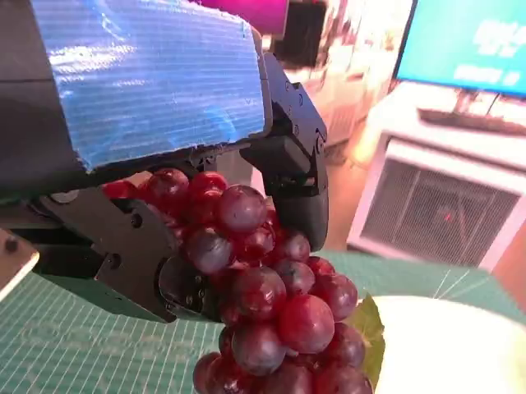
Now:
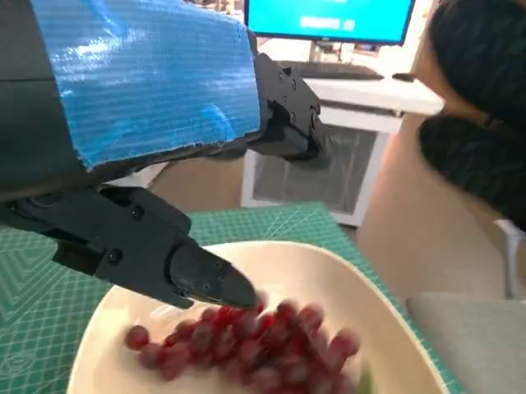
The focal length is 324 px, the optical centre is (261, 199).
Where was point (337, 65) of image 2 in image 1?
[483, 118]
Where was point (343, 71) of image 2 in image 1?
[494, 126]
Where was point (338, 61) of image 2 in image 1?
[486, 114]
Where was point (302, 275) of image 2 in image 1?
[496, 350]
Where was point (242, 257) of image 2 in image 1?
[436, 316]
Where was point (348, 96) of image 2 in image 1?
[499, 153]
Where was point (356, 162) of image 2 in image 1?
[486, 222]
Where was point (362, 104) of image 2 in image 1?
[513, 164]
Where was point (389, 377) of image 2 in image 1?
out of view
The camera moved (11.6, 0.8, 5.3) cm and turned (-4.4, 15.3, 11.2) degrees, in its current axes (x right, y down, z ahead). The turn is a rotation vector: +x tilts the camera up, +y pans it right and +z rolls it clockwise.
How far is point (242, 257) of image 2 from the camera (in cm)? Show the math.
Same point in image 1: (436, 316)
Lens distortion: small
With the camera's turn undone = (436, 316) rotated by (4.4, -15.3, -11.2) degrees = (349, 255)
Disparity in x = 349 - 242 = 107 px
Pixels from centre = 349 - 261 = 88 px
Depth = (focal length × move right - pixels from centre × move ahead) / disparity = (324 × 11.6 - 88 × 5.3) / 107 = (3758.4 - 466.4) / 107 = 3292 / 107 = 30.8 cm
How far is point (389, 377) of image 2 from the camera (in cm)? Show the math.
Same point in image 1: out of view, so can't triangulate
Depth by eye ≈ 24.1 cm
